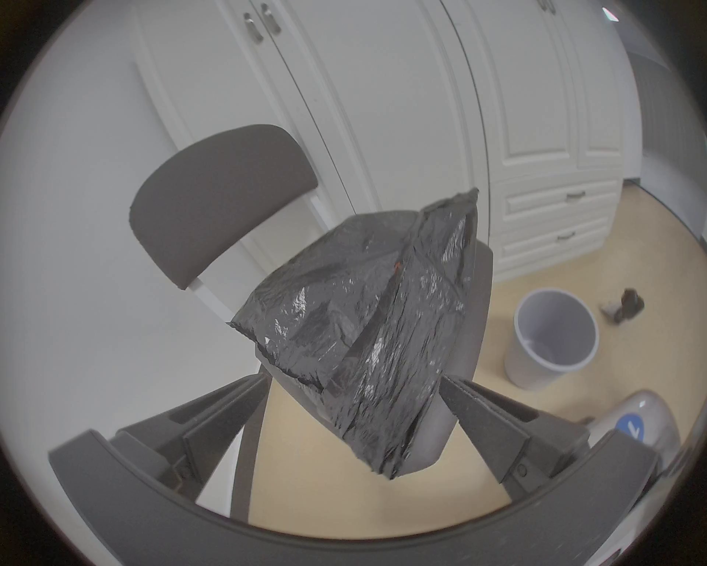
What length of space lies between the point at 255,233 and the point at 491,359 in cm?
88.3

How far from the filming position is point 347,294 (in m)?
0.254

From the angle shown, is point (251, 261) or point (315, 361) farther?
point (251, 261)

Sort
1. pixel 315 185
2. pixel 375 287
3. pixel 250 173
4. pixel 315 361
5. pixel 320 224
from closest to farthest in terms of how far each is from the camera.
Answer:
pixel 315 361, pixel 375 287, pixel 250 173, pixel 315 185, pixel 320 224

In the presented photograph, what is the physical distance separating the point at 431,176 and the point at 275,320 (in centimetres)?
50.1

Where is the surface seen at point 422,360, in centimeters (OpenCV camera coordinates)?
(6.4, 7.2, 16.2)

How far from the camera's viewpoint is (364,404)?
0.483 feet

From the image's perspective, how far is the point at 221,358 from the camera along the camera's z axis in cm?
61.7

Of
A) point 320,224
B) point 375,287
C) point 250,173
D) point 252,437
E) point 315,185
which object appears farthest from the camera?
point 252,437

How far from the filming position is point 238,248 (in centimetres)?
66.2

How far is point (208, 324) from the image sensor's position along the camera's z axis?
0.604 meters

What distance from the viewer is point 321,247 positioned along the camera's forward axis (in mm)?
361

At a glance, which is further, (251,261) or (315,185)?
(251,261)

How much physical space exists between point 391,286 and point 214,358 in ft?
2.364

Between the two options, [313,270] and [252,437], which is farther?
[252,437]

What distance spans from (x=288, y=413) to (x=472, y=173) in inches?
41.23

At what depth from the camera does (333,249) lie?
34.4cm

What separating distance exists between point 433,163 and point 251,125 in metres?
0.436

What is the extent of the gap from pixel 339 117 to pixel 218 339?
0.825m

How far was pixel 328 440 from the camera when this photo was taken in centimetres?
53.5

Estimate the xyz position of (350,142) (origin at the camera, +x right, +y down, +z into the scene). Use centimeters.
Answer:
(-0.7, -34.1, 39.8)

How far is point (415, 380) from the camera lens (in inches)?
5.93

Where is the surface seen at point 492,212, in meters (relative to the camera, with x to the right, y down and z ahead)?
(0.437, -0.221, 0.490)
